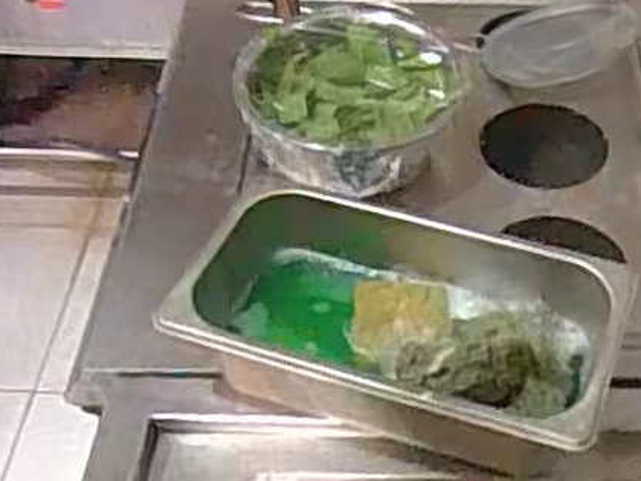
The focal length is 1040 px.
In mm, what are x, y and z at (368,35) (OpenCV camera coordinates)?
(46, -195, 997)

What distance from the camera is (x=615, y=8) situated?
1.103 m

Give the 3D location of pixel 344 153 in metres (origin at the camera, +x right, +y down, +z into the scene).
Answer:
(0.021, -0.074, 0.890)

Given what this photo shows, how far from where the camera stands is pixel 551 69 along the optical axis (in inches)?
41.76

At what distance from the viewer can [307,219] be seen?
0.849 m

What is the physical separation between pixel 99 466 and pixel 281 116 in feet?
1.154

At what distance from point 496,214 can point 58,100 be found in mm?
1143

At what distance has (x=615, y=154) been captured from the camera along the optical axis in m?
1.000

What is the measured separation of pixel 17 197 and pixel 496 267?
1.355 metres

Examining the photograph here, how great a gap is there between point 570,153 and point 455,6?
25.5cm

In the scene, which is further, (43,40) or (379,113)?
(43,40)

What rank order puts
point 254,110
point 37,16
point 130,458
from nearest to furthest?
point 130,458 < point 254,110 < point 37,16

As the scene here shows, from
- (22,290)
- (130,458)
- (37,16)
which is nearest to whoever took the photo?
(130,458)

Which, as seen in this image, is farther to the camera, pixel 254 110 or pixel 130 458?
pixel 254 110

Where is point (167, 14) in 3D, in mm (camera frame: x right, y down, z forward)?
(-226, -338, 1604)

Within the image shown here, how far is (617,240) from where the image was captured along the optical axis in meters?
0.934

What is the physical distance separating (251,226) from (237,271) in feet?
0.123

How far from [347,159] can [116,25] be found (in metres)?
0.842

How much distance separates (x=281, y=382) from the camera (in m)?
0.817

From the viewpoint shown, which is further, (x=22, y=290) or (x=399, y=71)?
(x=22, y=290)

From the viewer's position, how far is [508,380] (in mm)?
729

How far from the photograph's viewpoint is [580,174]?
101.7cm

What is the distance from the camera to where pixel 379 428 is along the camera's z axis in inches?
31.33
